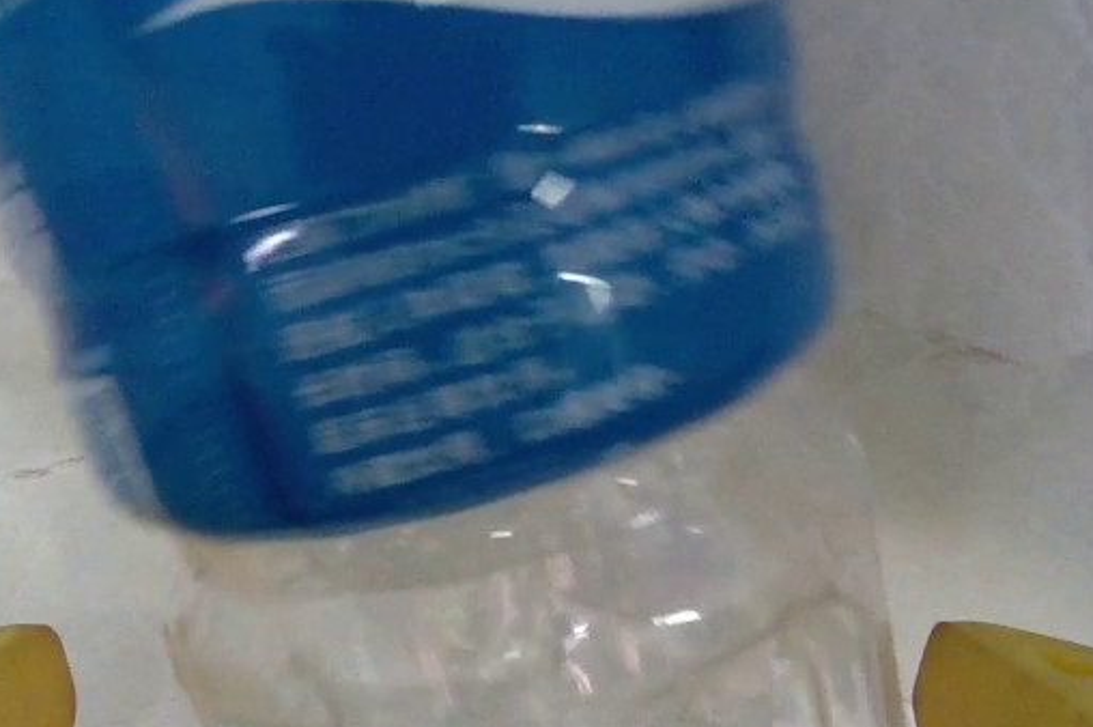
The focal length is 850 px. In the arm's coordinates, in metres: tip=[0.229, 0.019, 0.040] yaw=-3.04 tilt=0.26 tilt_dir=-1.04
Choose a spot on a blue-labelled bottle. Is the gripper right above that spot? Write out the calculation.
Blue-labelled bottle: pixel (433, 198)
Going straight down, the gripper lands at: (508, 577)
Error right in the picture ≈ -0.008 m
Error up in the picture ≈ 0.051 m
Picture right, in the arm's axes = (cos(yaw), sin(yaw)) = (cos(-3.04), sin(-3.04)) = (-0.995, -0.101)
Picture up, in the arm's axes = (-sin(yaw), cos(yaw)) = (0.101, -0.995)
Move = error right × picture right + error up × picture up = -0.008 × (-0.995, -0.101) + 0.051 × (0.101, -0.995) = (0.013, -0.050) m
New position = tip + move = (0.229, 0.019) + (0.013, -0.050) = (0.242, -0.031) m
Length of the move = √(0.013² + (-0.050)²) = 0.052 m
Lined up (within 0.02 m)? 0.052 ≥ 0.02, so no
